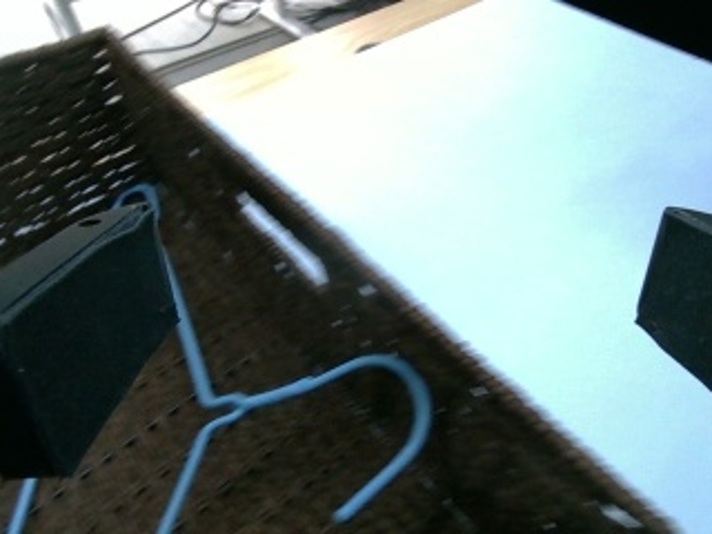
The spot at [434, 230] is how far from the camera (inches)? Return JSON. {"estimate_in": 14.0}
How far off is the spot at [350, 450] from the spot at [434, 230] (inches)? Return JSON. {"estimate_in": 6.8}
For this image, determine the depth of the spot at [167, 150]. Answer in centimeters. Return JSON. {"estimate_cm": 31.4}
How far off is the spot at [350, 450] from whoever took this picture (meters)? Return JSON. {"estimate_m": 0.252}
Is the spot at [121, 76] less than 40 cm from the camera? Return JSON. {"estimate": true}
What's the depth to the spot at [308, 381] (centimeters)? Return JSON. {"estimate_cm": 27.0}
